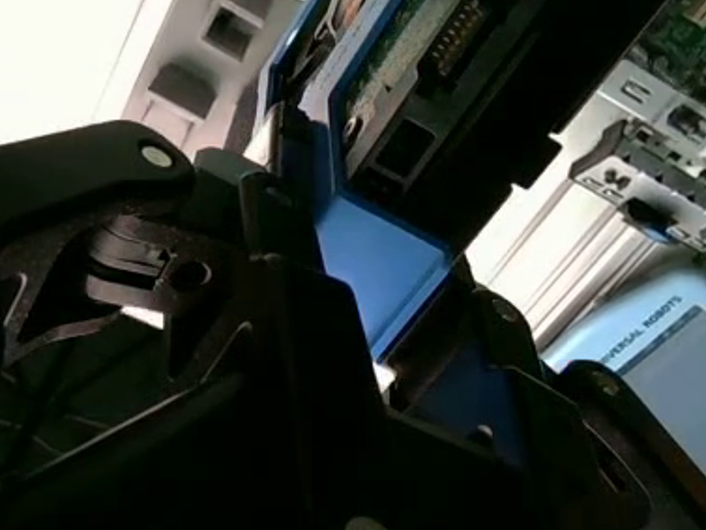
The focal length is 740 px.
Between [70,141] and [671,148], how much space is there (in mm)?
324

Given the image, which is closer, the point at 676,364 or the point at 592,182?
the point at 592,182

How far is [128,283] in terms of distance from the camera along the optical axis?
10.7 centimetres

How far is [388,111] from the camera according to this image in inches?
5.27

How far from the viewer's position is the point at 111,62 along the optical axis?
455 mm

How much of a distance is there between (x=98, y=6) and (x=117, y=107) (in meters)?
0.07

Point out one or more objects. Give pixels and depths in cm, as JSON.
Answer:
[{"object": "blue rail", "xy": [382, 261], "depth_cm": 13.2}]

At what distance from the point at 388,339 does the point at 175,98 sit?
32.9 centimetres

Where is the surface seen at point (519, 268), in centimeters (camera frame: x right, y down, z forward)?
(12.0, 0.2, 54.9)

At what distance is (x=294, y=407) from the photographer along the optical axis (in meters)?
0.08

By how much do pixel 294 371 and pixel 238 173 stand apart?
0.05m

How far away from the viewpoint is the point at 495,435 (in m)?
0.10

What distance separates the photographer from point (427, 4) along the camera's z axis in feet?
0.46

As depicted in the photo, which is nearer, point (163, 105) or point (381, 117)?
point (381, 117)

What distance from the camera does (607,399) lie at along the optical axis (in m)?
0.12

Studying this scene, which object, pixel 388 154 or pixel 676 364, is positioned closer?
pixel 388 154

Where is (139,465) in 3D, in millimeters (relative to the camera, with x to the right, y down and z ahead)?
(-20, 19, 70)

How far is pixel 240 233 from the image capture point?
111 millimetres
